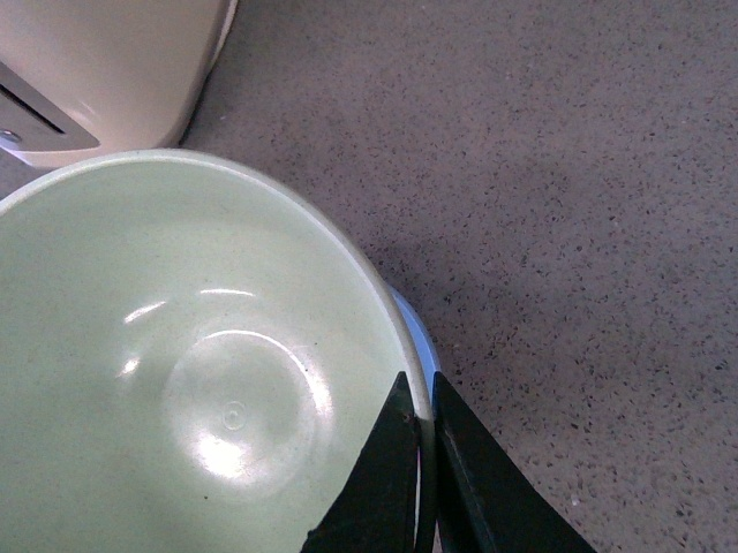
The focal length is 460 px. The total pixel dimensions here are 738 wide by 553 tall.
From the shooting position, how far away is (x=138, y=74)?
28.2 cm

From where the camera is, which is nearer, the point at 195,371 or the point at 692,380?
the point at 195,371

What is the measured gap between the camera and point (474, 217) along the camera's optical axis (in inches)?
10.02

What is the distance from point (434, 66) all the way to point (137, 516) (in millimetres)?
287

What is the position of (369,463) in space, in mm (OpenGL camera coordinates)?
(0, -29, -72)

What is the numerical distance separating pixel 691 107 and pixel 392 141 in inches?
6.48

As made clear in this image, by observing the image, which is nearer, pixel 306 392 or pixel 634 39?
pixel 306 392

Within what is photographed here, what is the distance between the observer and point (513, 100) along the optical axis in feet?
0.90

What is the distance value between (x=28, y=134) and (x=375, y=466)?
295 millimetres

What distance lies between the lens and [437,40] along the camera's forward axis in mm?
303

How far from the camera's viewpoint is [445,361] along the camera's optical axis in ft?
0.76

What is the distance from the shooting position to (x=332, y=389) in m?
0.14

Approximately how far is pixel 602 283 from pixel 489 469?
18.5cm

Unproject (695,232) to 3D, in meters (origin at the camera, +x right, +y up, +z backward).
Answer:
(0.161, 0.025, -0.224)

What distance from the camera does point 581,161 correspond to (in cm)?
25.1

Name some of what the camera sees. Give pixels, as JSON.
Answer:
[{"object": "blue bowl", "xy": [415, 327]}]

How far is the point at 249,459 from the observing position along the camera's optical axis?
14.4 cm
